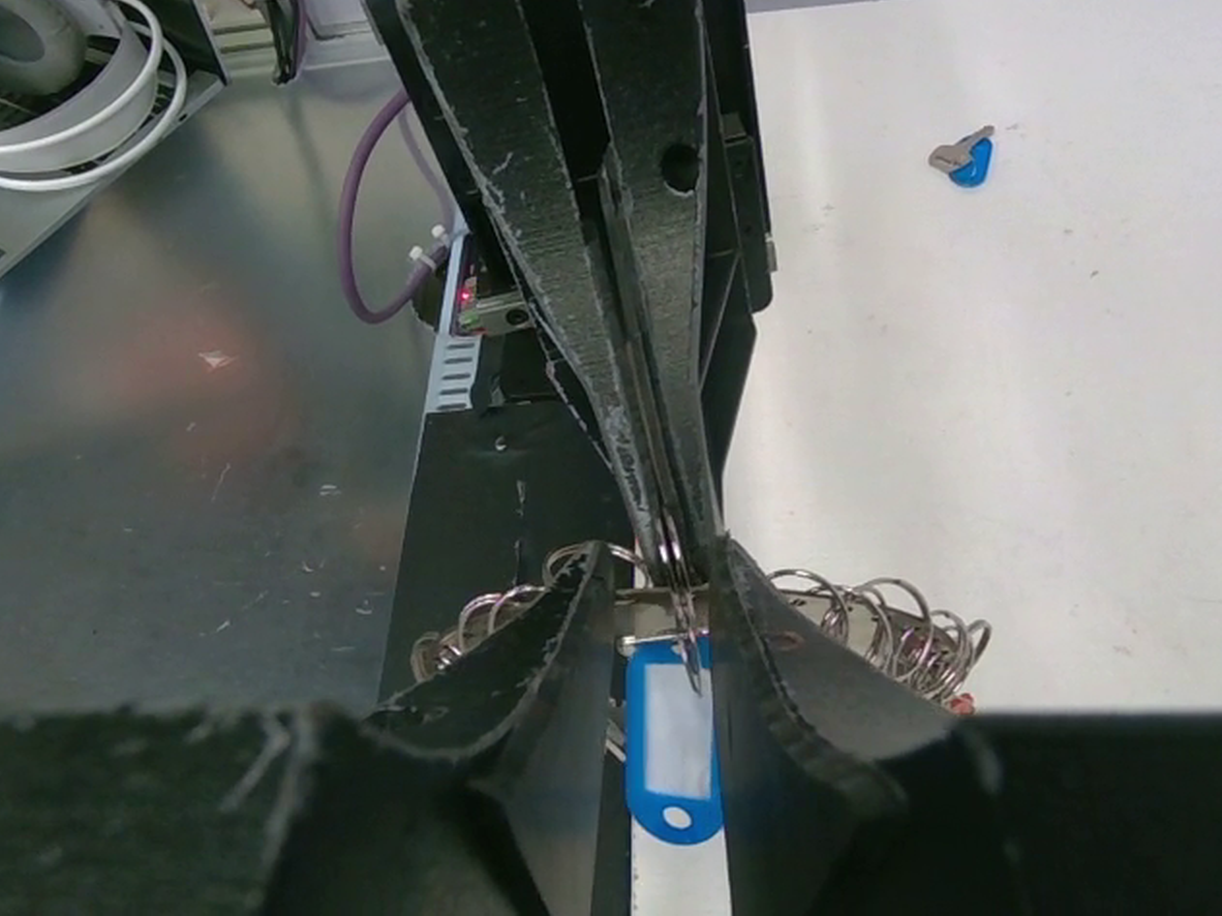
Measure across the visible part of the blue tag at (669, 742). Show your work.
Actual span ~ 4.0 cm
Endpoints: (662, 640), (676, 843)
Span in pixels = sqrt((676 - 662)**2 + (843 - 640)**2) = 203 px
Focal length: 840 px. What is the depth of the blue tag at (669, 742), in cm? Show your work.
Depth = focal length * actual span / span in pixels = 840 * 4.0 / 203 = 16.6 cm
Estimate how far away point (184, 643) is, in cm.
44.0
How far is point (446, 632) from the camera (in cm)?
42.5
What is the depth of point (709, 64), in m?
0.168
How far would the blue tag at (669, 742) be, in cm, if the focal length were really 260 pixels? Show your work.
Depth = focal length * actual span / span in pixels = 260 * 4.0 / 203 = 5.1 cm
